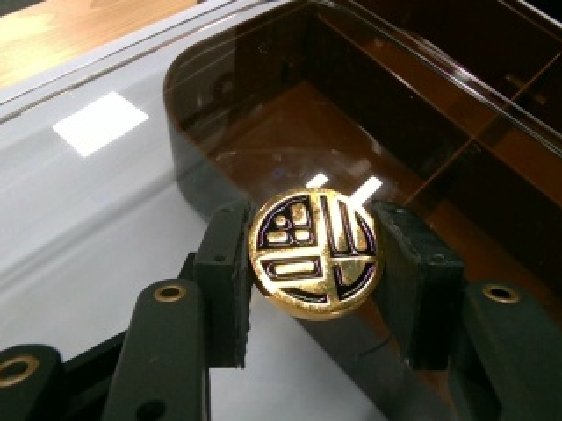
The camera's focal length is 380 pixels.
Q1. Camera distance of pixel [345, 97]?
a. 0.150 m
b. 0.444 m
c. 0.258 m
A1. c

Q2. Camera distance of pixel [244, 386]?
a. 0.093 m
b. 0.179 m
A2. b

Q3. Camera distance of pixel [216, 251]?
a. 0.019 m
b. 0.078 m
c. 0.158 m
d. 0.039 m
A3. b

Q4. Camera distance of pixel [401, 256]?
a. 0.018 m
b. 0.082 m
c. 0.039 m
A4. b

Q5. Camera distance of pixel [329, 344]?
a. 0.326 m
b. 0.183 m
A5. b

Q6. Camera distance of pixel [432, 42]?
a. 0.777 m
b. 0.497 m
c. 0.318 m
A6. c

